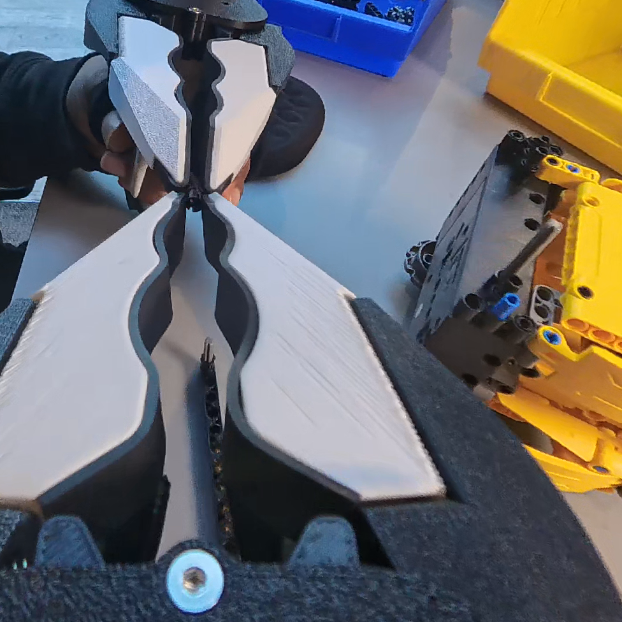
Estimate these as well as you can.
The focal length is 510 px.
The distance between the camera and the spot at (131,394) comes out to 7.4 cm.
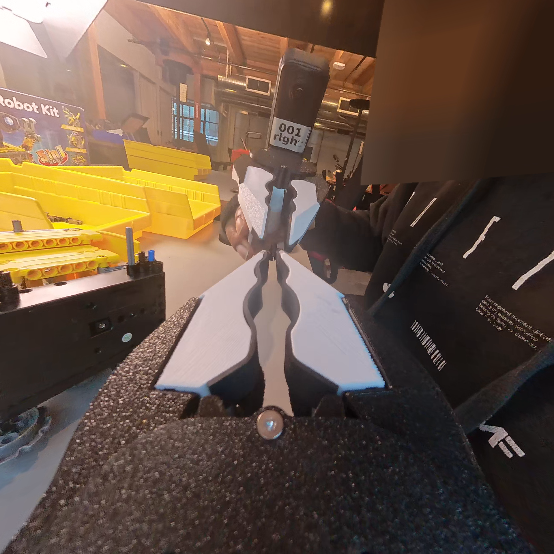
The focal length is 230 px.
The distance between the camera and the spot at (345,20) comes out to 301.3 cm.
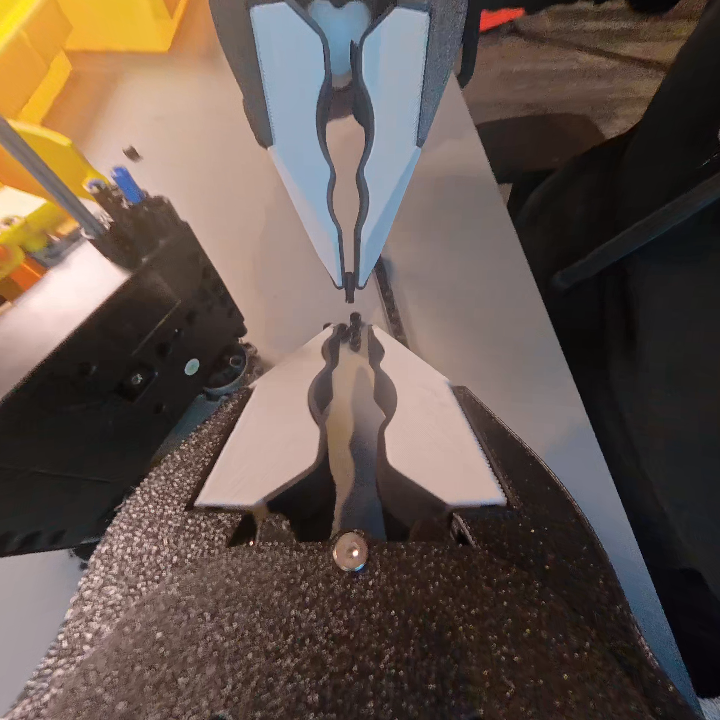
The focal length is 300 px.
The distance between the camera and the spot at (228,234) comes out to 22.0 cm.
